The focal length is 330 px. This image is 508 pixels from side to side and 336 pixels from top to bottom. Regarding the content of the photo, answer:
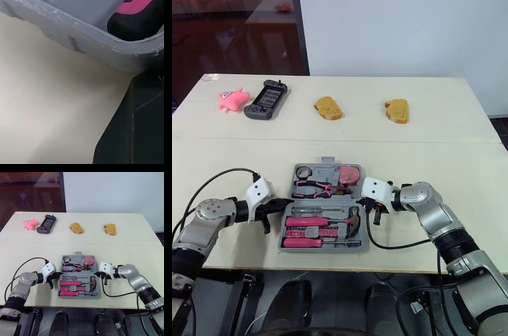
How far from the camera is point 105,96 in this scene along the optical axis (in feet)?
0.326

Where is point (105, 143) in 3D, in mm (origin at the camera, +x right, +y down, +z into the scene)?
(5, 12, 66)

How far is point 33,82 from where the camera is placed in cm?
10.6

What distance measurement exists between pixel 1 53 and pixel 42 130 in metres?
0.029

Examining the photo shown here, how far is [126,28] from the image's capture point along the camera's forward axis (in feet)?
0.294

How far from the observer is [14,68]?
0.354 ft

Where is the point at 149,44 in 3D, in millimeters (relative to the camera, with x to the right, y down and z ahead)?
(17, -9, 80)

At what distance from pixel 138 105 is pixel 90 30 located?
0.026m

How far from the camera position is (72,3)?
106 mm

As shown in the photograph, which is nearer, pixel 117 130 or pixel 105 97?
pixel 117 130

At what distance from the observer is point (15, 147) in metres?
0.100

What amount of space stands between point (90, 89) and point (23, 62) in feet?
0.077

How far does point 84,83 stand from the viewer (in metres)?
0.102

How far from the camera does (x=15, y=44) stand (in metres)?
0.110

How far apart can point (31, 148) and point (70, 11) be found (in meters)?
0.043

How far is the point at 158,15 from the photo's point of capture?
0.292 ft

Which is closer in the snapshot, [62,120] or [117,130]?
[117,130]

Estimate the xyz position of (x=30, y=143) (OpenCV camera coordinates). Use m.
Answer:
(-0.015, 0.017, 0.100)
